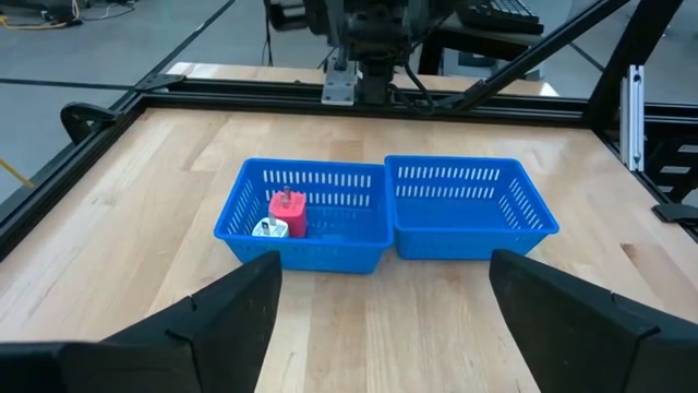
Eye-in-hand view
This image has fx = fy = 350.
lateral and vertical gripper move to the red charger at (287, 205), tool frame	7.3 cm to the left, 6.7 cm down.
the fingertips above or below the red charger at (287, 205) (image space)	Below.
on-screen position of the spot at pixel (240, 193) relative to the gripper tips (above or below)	Above.
